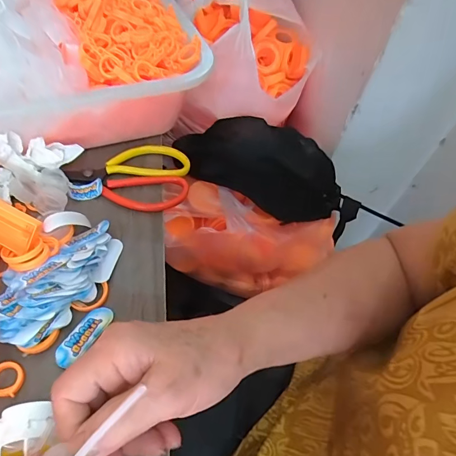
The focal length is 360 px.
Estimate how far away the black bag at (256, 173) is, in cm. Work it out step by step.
Edge pixels: (176, 139), (330, 215)
True size ~ 27.3 cm
Size in pixels = sqrt((330 - 176)**2 + (215 - 139)**2) = 172 px
Depth = focal length * true size / size in pixels = 360 * 27.3 / 172 = 57.1 cm
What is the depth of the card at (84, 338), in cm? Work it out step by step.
Edge pixels: (108, 308), (57, 365)
True size ~ 6.0 cm
Size in pixels = sqrt((108 - 57)**2 + (365 - 308)**2) = 76 px
Depth = focal length * true size / size in pixels = 360 * 6.0 / 76 = 28.4 cm
